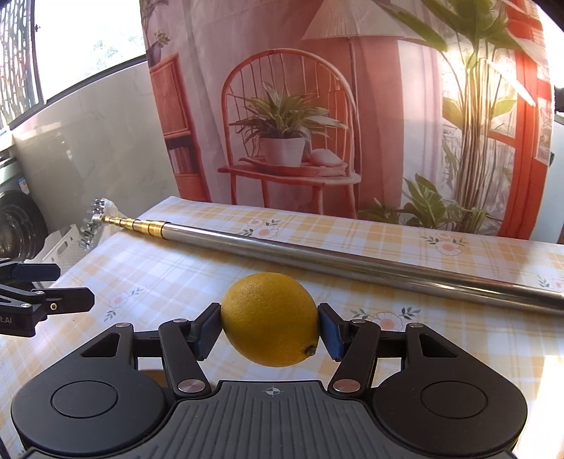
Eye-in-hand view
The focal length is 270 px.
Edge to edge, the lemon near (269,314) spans 0.044 meters.
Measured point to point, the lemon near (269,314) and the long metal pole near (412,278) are 0.191 meters apart.
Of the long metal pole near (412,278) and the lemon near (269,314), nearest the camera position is the lemon.
